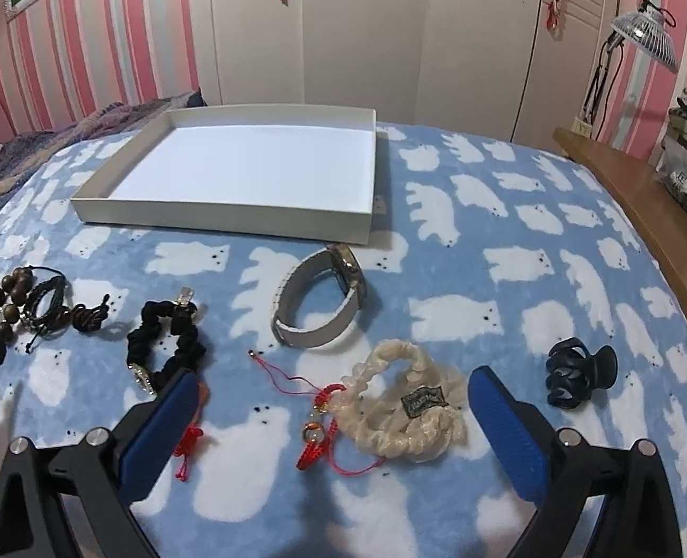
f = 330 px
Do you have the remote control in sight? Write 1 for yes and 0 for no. 0
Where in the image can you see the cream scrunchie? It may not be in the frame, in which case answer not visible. (403,410)
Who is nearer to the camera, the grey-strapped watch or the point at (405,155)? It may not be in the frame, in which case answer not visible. The grey-strapped watch.
